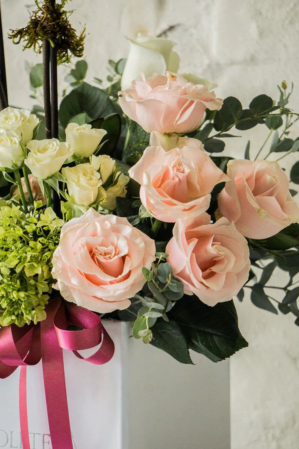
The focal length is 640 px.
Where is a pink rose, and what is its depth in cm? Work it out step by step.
Position in the image: (101, 261)
Edges: (65, 299), (133, 227)
Span in pixels = √((133 − 65)² + (299 − 227)²) = 99 px
Physical span ≈ 7.3 cm
Distance from the camera = focal length × physical span / span in pixels = 640 × 7.3 / 99 = 47.2 cm
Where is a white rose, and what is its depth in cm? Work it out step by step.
Position in the image: (148, 59)
Edges: (123, 72), (175, 44)
Span in pixels = √((175 − 123)² + (72 − 44)²) = 59 px
Physical span ≈ 5.8 cm
Distance from the camera = focal length × physical span / span in pixels = 640 × 5.8 / 59 = 62.9 cm
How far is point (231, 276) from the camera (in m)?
0.47
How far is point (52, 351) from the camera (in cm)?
53.5
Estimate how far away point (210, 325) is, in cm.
52.6
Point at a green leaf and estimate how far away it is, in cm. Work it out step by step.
Position in the image: (209, 327)
Edges: (176, 303), (239, 349)
Span in pixels = √((239 − 176)² + (349 − 303)²) = 78 px
Physical span ≈ 6.5 cm
Distance from the camera = focal length × physical span / span in pixels = 640 × 6.5 / 78 = 53.3 cm
